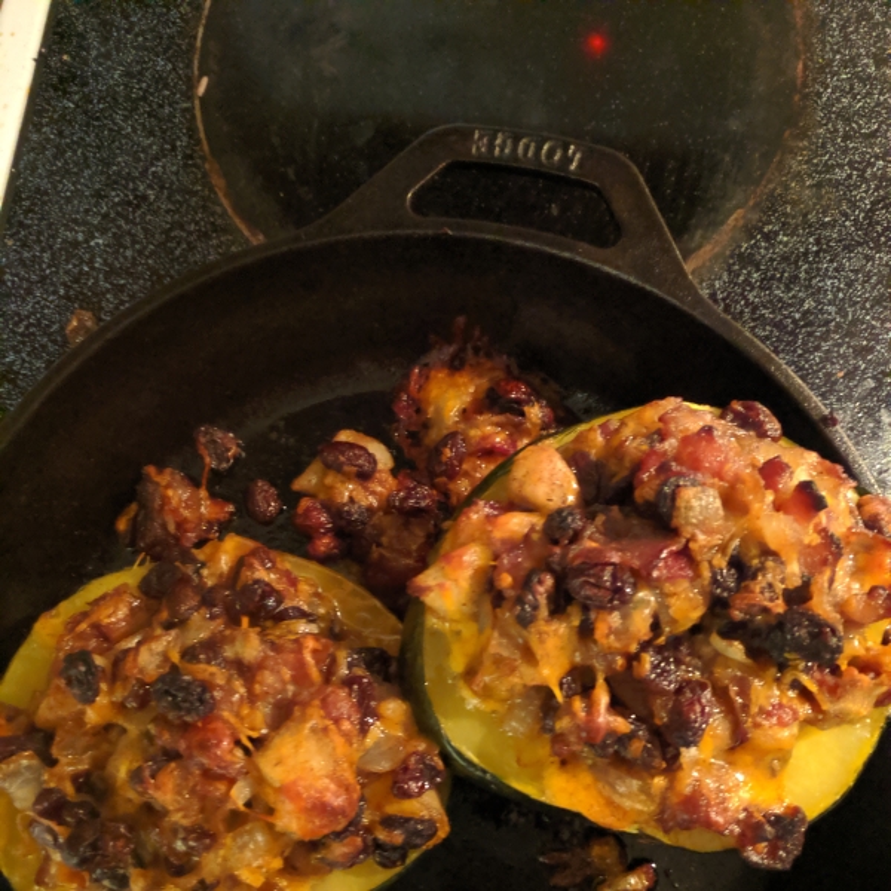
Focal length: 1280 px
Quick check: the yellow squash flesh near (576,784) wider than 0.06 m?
yes
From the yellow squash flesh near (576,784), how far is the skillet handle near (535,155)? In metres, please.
0.186 m
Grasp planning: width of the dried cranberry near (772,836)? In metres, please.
0.015 m
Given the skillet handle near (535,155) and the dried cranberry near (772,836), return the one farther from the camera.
the skillet handle
